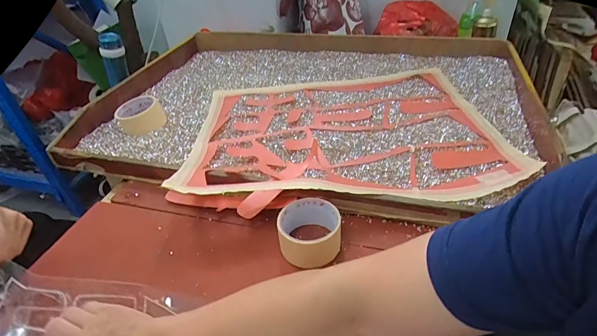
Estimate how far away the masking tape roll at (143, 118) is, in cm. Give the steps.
Endpoints: (117, 124), (161, 105)
Actual span: about 10.3 cm
Span in the image = sqrt((161 - 117)^2 + (124 - 105)^2) = 48 px
Focal length: about 360 px
Depth = focal length * actual span / span in the image = 360 * 10.3 / 48 = 77.3 cm
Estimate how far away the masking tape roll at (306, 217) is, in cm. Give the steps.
Endpoints: (308, 197), (308, 269)
Actual span: about 10.2 cm
Span in the image = 269 - 197 = 72 px
Depth = focal length * actual span / span in the image = 360 * 10.2 / 72 = 51.0 cm
